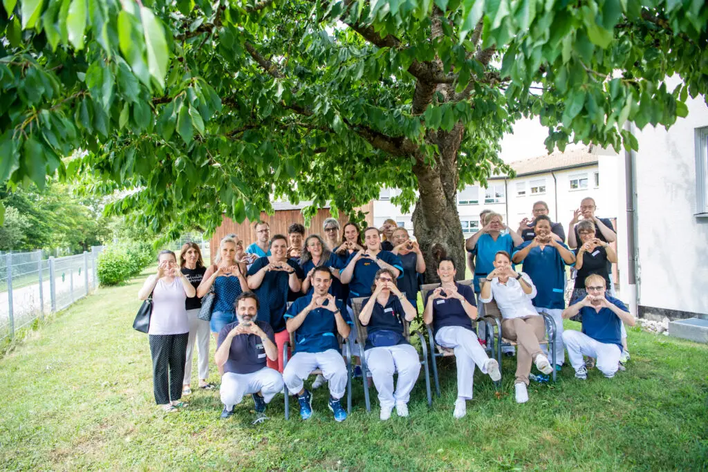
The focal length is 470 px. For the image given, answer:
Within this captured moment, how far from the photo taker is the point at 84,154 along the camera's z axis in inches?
219

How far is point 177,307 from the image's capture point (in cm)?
520

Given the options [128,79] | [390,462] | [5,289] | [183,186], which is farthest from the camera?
[5,289]

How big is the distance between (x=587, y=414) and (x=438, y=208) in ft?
9.74

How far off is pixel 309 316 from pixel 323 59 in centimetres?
275

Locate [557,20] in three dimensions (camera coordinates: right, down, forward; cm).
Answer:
(67, -71, 153)

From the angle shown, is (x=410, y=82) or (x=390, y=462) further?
(x=410, y=82)

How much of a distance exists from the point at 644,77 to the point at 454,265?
11.8 feet

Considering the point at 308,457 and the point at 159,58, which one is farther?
the point at 308,457

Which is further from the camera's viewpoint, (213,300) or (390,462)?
(213,300)

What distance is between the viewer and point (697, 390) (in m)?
4.95

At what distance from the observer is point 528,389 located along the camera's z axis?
5223 millimetres

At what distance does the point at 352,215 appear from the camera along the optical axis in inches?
348

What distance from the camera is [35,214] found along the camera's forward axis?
130ft

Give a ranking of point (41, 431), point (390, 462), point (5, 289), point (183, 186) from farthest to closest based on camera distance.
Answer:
point (5, 289), point (41, 431), point (390, 462), point (183, 186)

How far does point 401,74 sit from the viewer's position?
4527 millimetres

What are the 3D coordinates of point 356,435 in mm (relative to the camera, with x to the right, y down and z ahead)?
(22, 1854, 4316)

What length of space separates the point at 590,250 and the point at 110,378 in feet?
21.8

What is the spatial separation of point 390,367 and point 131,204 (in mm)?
3742

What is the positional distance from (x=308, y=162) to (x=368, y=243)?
122 centimetres

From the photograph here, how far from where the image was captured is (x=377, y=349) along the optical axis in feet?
16.8

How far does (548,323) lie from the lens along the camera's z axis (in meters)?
5.68

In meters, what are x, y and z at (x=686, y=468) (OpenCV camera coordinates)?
(2.51, 1.76, 3.51)
